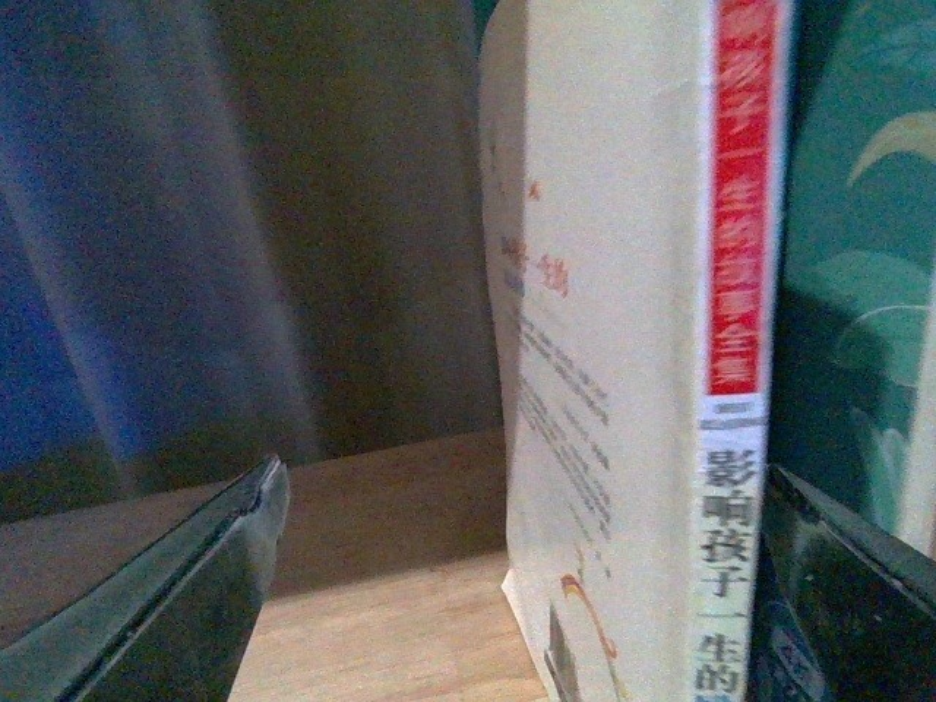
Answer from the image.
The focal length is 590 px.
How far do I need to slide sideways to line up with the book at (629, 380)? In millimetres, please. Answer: right by 17
